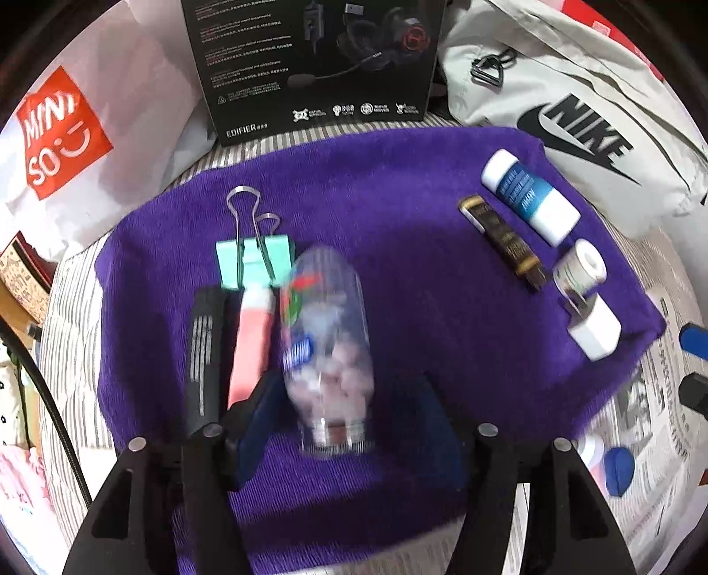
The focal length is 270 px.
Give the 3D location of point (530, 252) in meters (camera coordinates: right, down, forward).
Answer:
(0.115, -0.034, 0.142)

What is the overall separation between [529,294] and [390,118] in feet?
0.693

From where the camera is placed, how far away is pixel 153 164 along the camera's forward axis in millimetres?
154

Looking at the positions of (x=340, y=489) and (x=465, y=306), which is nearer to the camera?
(x=340, y=489)

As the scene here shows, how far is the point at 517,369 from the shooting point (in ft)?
0.404

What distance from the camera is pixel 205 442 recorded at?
65 millimetres

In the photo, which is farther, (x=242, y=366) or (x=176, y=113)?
(x=176, y=113)

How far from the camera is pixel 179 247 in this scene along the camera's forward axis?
0.144m

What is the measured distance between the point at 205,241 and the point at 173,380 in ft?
0.282

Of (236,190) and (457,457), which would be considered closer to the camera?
(457,457)

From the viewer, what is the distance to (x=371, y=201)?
0.548 feet

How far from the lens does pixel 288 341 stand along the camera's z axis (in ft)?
0.331

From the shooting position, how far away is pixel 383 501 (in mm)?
99

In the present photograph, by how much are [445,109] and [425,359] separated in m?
0.284

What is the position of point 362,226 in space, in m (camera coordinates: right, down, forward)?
(0.008, -0.048, 0.158)

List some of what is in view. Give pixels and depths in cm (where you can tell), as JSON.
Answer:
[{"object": "black flat stick", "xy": [203, 354], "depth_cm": 11.6}, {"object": "purple towel", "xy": [398, 212], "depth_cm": 16.3}, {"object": "pink tube", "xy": [252, 349], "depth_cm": 11.7}, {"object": "white Miniso bag", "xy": [61, 133]}, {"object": "green binder clip", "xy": [255, 261], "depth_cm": 13.2}]

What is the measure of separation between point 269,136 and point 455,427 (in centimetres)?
26.7

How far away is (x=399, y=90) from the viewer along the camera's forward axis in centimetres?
19.3
